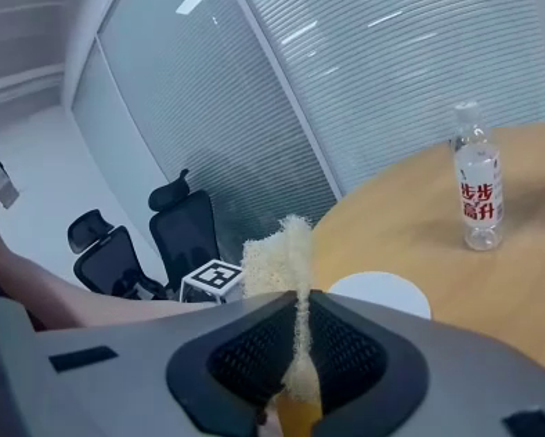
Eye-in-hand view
From the viewpoint, the point at column 141, row 285 is farther than the point at column 363, row 168 by approximately 58 cm.
From the viewpoint, the point at column 275, row 224 is farther than the point at column 302, row 156 by approximately 29 cm.
From the viewpoint, the point at column 345, row 217 is farther than the plate @ column 381, row 293 by approximately 25 cm.
By my estimate, the point at column 490, row 105 is 42 cm from the camera.
From the lens, the point at column 356, row 219 is about 51 cm away.
